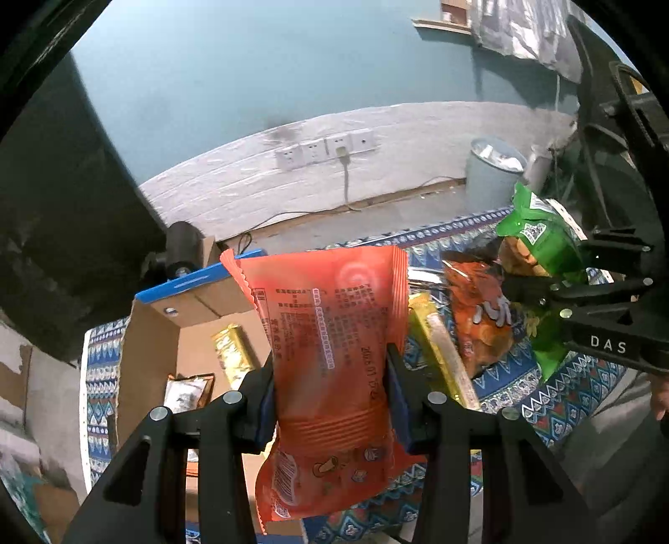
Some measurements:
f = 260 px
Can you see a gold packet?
Yes
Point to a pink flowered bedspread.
Not in the image
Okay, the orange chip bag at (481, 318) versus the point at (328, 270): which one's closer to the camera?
point at (328, 270)
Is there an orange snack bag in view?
Yes
